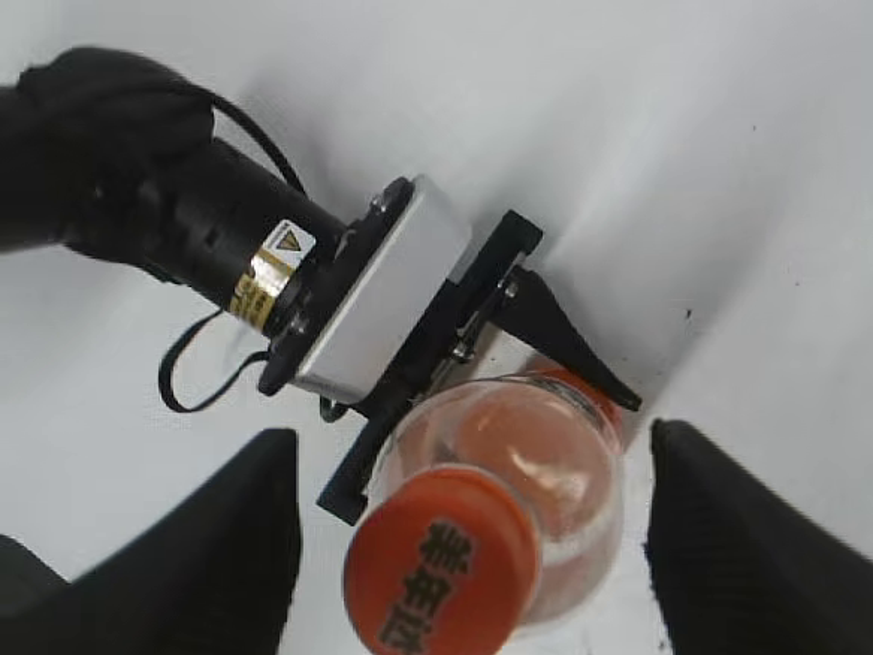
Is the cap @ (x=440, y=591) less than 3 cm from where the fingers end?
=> Yes
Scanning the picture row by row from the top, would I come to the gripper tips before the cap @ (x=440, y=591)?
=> Yes
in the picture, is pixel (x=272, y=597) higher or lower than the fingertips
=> Lower
